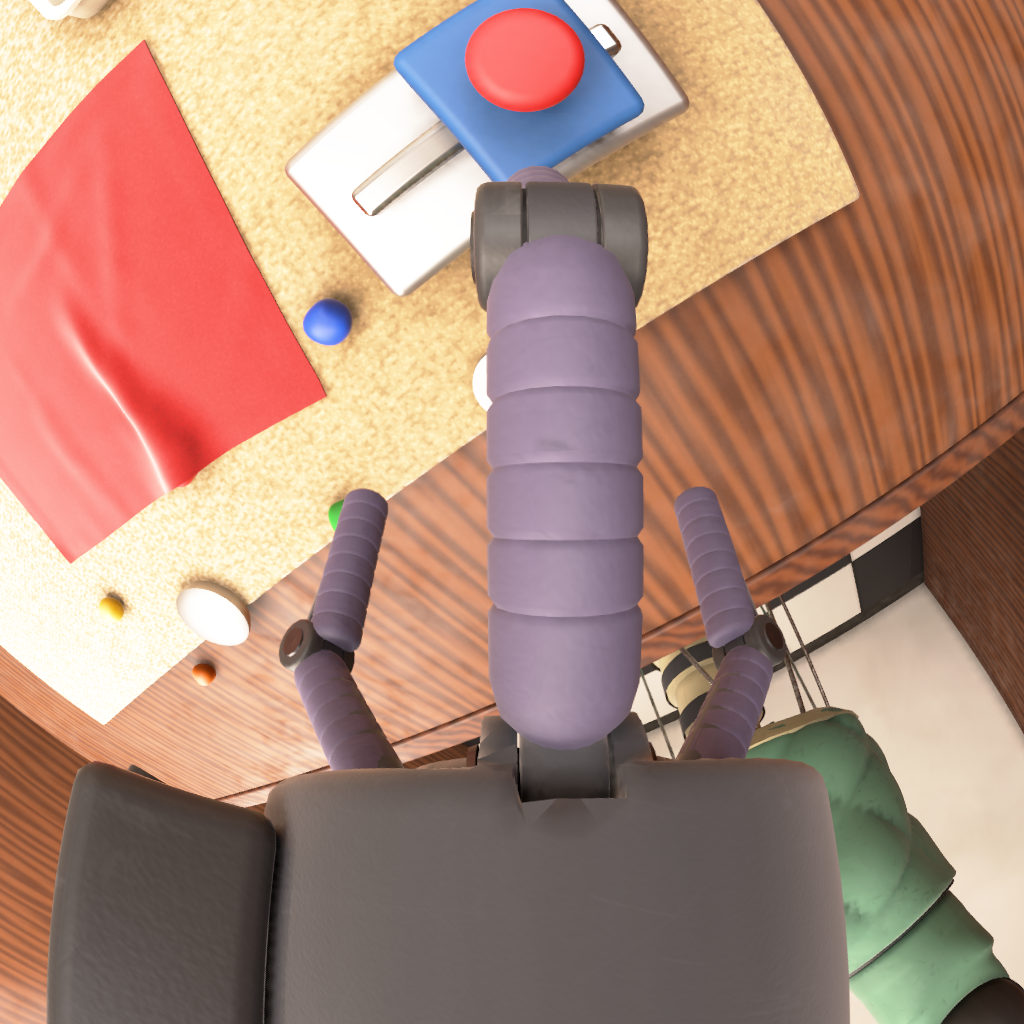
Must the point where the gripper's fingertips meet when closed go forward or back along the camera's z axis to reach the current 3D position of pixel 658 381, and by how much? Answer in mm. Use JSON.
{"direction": "forward", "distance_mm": 127}

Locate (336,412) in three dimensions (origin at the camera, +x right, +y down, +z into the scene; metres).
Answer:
(-0.089, -0.051, 0.245)

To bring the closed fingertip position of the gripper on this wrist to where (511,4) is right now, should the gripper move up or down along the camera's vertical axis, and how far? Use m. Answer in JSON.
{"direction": "up", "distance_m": 0.111}

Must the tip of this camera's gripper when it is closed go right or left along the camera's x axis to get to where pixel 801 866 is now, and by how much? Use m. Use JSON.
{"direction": "right", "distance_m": 0.022}

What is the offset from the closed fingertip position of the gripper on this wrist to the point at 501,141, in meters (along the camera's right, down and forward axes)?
(-0.008, -0.076, -0.017)

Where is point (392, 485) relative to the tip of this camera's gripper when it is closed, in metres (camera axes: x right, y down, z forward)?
(-0.071, 0.009, 0.143)

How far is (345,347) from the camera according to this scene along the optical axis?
0.225 meters

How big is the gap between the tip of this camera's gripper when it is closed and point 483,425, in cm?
12.7

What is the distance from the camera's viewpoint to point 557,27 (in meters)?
0.078

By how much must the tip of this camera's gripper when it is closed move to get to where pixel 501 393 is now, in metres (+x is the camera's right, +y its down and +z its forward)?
(-0.006, 0.013, -0.087)

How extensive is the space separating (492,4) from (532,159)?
49 millimetres

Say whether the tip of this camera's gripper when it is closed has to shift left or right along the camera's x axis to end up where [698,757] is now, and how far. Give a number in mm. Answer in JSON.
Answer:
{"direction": "right", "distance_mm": 30}

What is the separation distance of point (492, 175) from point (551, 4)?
5.5cm

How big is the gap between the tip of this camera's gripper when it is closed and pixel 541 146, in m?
0.077

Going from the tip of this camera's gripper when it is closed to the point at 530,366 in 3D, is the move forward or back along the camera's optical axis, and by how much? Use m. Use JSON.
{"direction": "back", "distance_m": 0.090}

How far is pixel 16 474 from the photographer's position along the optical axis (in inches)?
9.79

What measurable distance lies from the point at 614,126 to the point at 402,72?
6.0cm

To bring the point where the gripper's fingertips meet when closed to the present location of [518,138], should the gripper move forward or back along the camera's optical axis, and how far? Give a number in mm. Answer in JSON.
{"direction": "back", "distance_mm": 18}

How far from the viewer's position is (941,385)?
0.253 metres

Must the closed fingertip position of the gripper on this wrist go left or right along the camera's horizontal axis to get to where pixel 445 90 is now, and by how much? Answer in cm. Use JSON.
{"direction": "left", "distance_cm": 2.3}
